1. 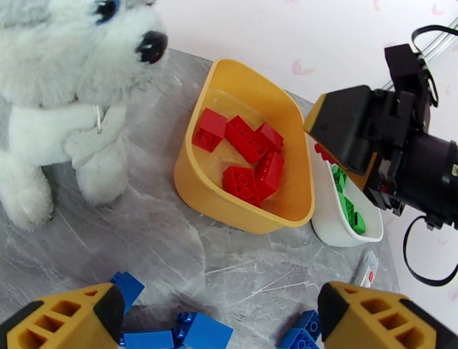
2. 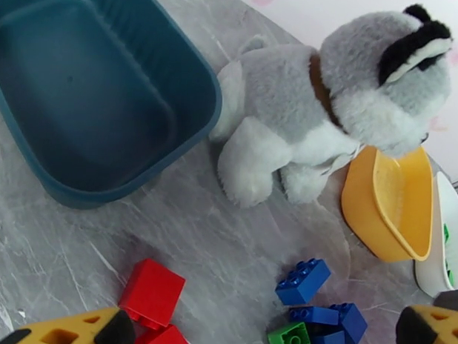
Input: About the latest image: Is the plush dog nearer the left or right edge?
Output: right
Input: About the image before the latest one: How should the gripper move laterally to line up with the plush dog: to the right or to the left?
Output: left
